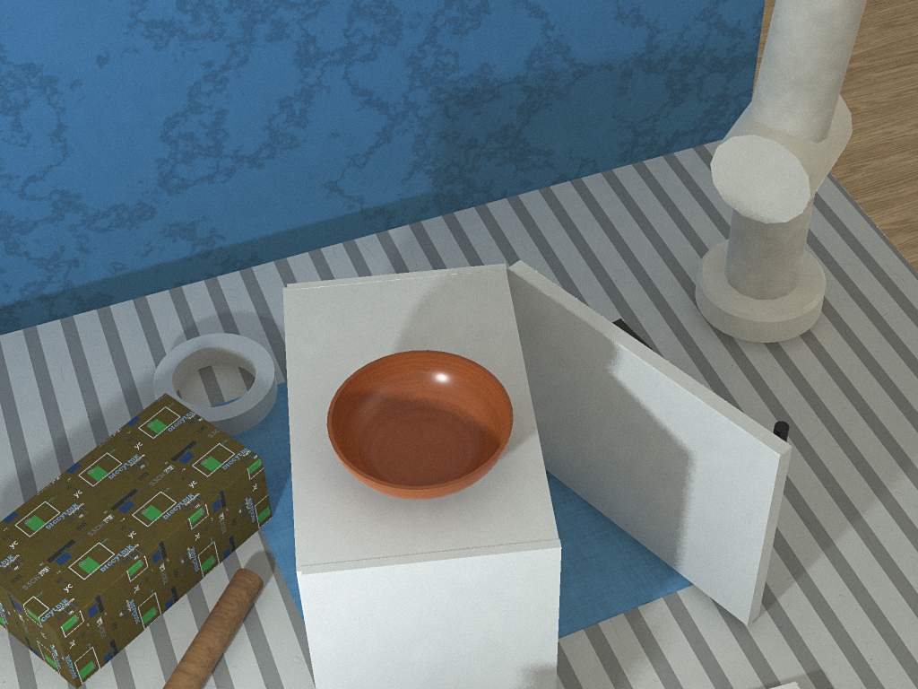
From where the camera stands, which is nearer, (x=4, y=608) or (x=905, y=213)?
(x=4, y=608)

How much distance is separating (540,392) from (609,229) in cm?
33.7

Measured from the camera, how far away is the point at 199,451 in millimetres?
1269

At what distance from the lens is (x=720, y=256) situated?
148.7 centimetres

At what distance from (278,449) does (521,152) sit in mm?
500

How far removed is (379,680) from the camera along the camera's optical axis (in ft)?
3.672

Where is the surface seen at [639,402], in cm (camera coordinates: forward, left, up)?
(117.9, -13.7, -4.4)

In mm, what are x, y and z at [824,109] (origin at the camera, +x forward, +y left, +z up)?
(1288, -304, 196)

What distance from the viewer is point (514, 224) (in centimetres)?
157.9

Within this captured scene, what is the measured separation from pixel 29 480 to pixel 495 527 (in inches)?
20.08

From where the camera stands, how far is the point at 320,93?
154.5 cm

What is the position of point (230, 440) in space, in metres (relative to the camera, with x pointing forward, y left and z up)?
(1.276, 0.188, -0.079)

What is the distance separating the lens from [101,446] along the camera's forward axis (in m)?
1.276

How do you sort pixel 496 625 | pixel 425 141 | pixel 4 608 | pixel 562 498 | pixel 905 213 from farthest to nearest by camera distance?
pixel 905 213 → pixel 425 141 → pixel 562 498 → pixel 4 608 → pixel 496 625

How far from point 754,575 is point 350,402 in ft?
1.127

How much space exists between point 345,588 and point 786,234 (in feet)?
1.879

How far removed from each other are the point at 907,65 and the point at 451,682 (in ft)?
7.252

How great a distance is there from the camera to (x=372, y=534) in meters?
1.041

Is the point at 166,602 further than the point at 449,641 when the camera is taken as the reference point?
Yes

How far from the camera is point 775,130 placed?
51.39 inches

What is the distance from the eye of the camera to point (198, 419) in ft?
4.245

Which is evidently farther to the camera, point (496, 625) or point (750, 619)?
point (750, 619)

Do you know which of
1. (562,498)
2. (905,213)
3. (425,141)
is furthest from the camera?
(905,213)
